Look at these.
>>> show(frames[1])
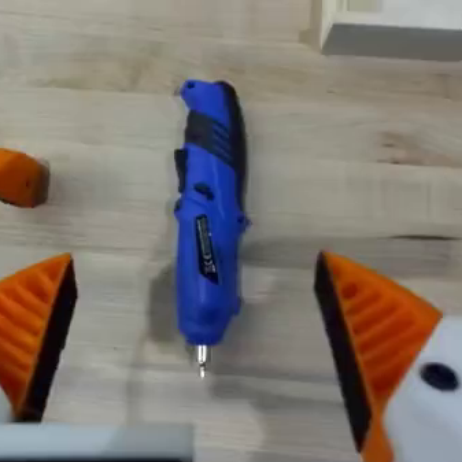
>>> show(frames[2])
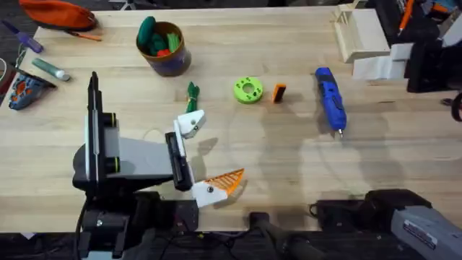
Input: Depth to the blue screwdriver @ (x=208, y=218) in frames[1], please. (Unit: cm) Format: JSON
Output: {"answer_cm": 37.1}
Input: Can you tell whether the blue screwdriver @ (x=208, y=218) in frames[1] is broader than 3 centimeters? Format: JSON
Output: {"answer": true}
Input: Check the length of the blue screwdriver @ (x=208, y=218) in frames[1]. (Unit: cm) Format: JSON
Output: {"answer_cm": 20.0}
